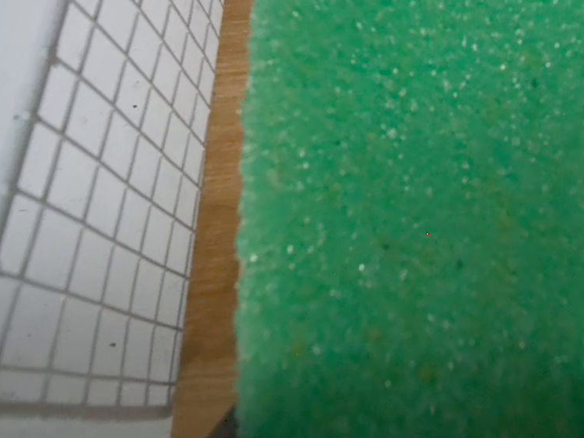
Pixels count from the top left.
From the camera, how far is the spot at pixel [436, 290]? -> Depth: 8.2 centimeters.
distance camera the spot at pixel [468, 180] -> I'd say 8.2 centimeters.
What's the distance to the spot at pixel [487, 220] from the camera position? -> The depth is 8.1 centimeters.
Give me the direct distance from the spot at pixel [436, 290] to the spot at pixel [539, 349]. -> Close to 1.9 centimeters.
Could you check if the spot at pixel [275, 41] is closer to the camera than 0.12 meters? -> Yes
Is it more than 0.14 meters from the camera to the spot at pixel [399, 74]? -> No
